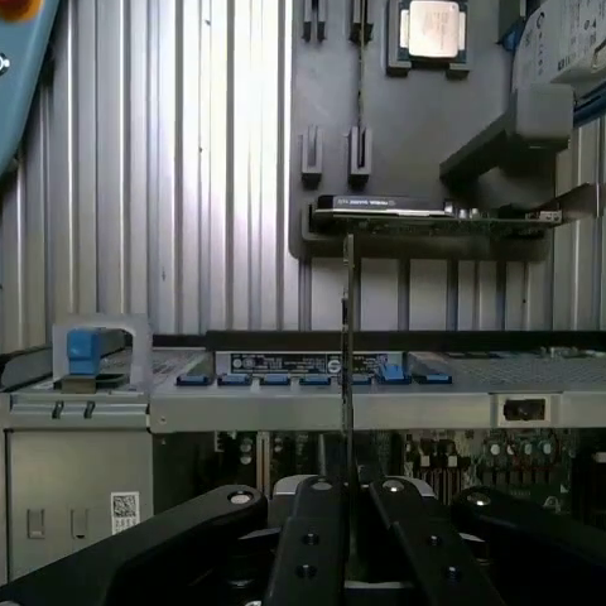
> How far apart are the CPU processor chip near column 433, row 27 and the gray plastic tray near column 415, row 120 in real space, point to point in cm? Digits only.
6.8
